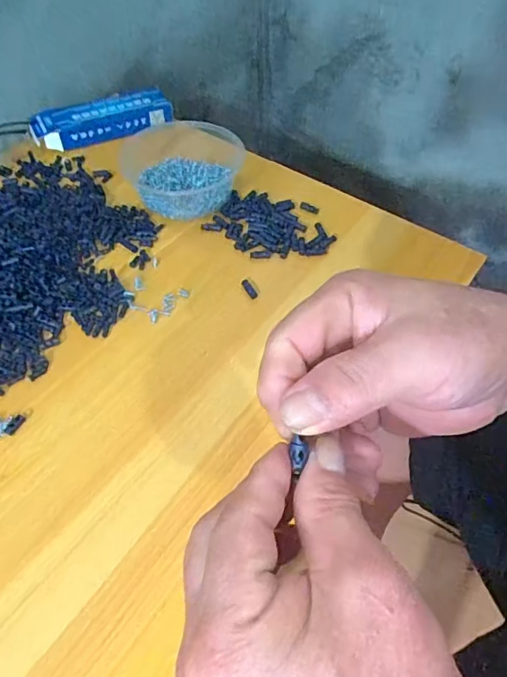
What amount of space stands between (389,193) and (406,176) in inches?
1.95

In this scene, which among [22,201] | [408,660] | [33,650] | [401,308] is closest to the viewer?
[408,660]

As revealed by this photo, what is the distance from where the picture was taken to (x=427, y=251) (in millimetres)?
569

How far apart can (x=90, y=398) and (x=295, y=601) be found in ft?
1.083

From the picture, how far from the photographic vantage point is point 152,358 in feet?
1.509

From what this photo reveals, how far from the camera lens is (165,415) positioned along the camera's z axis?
0.426 metres

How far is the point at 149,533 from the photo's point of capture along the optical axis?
0.368m

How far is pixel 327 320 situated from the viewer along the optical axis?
0.207 metres

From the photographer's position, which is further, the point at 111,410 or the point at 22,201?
the point at 22,201

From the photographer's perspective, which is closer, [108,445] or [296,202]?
[108,445]

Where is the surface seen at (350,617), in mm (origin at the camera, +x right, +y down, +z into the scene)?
(28, 81, 144)

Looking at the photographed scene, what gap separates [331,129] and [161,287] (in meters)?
0.608

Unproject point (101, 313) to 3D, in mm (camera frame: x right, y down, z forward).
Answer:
(-149, -24, 486)

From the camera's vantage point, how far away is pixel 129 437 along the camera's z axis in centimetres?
41.4

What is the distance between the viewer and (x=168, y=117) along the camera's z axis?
2.222ft

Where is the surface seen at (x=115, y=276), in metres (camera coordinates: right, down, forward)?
(-0.142, -0.063, 0.509)

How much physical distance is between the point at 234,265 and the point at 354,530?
394 millimetres

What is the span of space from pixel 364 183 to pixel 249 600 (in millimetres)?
949

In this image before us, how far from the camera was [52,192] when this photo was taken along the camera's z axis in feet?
1.927

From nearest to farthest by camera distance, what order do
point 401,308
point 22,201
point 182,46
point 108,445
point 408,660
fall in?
1. point 408,660
2. point 401,308
3. point 108,445
4. point 22,201
5. point 182,46

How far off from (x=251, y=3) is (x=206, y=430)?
2.490 ft

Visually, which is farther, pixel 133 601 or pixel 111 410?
pixel 111 410

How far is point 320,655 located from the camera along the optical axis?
0.138 metres
